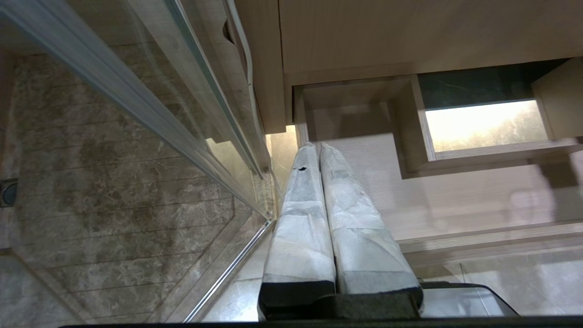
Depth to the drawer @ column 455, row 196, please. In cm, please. 72.3 cm
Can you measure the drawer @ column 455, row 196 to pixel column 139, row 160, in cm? 96.5 cm
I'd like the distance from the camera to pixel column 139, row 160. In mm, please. 1003 mm
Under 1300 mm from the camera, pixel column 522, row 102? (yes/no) yes
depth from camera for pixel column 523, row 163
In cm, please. 73.9 cm
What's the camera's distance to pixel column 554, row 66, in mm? 733 mm
